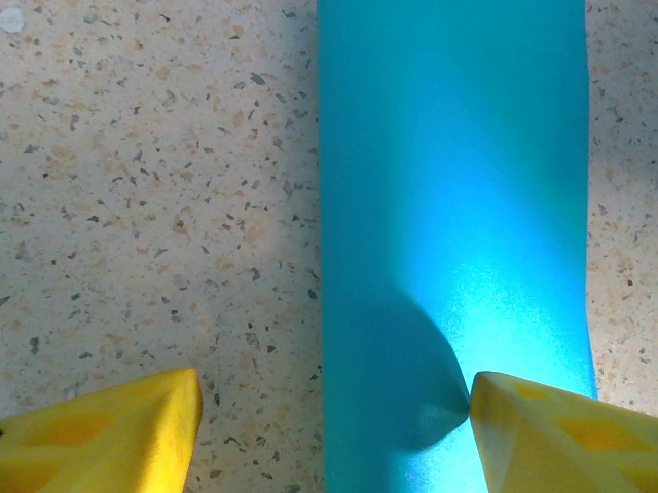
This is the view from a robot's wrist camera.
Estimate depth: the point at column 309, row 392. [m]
It's about 0.111 m away.
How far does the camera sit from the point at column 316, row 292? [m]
About 0.116 m from the camera.
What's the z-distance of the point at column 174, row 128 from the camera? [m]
0.118 m or so.
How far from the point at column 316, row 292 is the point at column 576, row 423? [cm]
Somewhere around 6.9 cm.
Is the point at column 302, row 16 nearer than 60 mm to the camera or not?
No
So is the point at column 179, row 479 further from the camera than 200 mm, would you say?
No
